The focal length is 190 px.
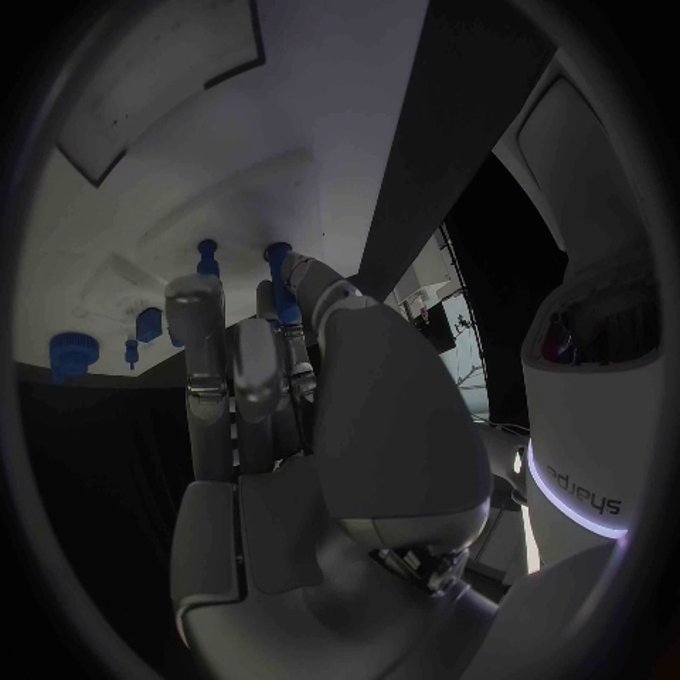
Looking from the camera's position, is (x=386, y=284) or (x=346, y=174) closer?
(x=346, y=174)

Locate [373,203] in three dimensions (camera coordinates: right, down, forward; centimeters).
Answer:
(2.8, -8.0, 12.4)

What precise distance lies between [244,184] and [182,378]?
1.337 feet

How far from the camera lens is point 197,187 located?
6.2 centimetres

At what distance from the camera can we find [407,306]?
5.061 feet

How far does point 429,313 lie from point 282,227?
161.4 centimetres

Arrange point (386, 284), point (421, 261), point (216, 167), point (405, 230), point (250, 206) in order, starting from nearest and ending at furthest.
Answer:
point (216, 167)
point (250, 206)
point (405, 230)
point (386, 284)
point (421, 261)

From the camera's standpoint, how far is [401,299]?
4.900 feet

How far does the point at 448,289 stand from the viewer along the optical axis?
2433mm

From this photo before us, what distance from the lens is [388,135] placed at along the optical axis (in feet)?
0.251

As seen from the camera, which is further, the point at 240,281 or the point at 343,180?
the point at 240,281

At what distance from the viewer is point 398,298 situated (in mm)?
1514

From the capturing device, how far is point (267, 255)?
127mm

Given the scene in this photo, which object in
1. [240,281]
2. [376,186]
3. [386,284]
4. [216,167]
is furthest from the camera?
[386,284]

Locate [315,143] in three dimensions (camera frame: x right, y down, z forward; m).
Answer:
(-0.009, -0.072, 0.070)

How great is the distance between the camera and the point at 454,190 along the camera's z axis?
141mm

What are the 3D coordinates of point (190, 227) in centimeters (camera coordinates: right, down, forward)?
(-7.7, -4.8, 7.8)

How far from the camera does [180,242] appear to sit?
8.2 centimetres

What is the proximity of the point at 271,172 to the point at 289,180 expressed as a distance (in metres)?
0.011

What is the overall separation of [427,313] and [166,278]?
5.394 ft

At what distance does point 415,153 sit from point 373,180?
0.032 meters

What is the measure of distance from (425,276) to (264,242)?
152.0cm

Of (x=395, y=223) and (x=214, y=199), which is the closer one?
(x=214, y=199)
